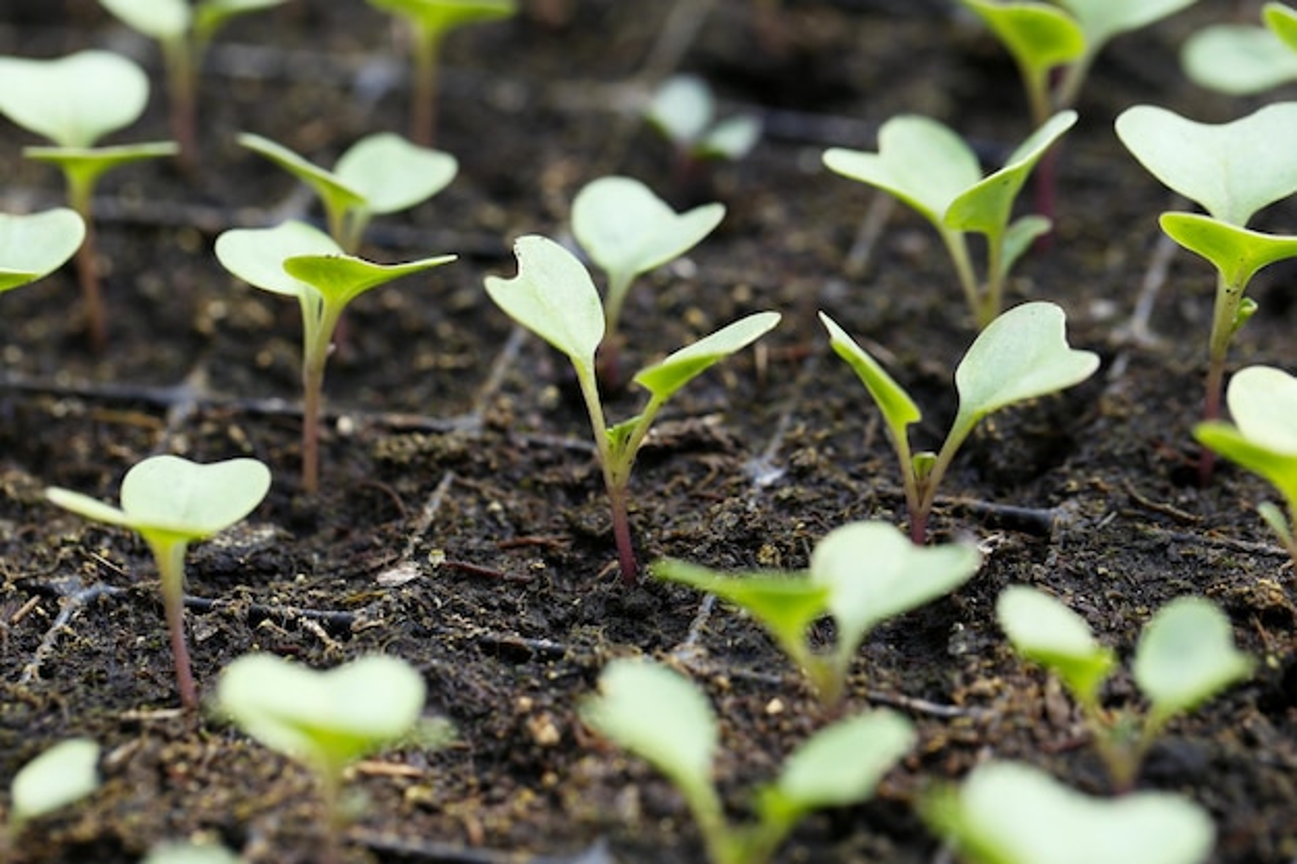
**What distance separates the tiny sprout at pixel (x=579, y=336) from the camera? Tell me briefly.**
The depth is 29.1 cm.

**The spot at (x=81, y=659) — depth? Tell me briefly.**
29.4 cm, roughly.

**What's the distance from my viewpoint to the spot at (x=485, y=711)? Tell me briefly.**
Somewhere near 28.1 cm.

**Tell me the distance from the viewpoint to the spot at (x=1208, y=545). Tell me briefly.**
The spot at (x=1208, y=545) sits about 30.2 cm away.

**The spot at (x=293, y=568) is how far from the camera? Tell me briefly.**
Estimated at 31.1 cm.

